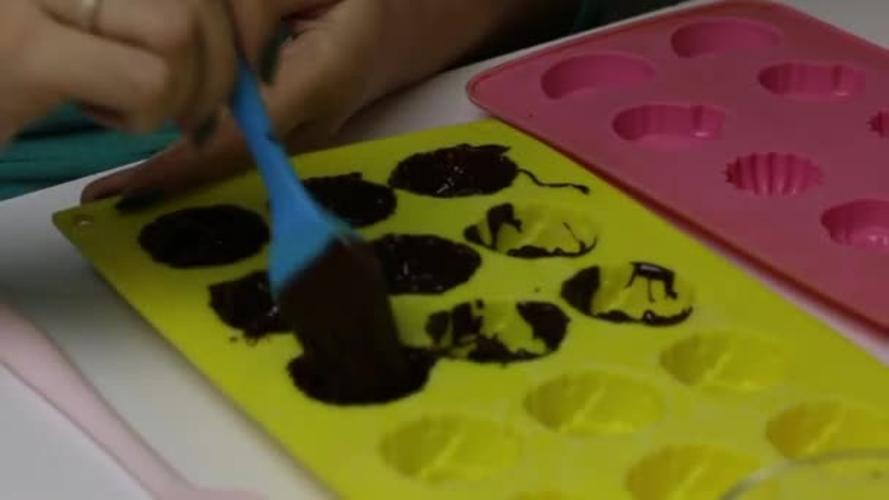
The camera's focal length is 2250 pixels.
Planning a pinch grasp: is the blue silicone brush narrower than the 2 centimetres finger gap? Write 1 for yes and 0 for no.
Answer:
0
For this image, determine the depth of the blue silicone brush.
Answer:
around 64.7 centimetres
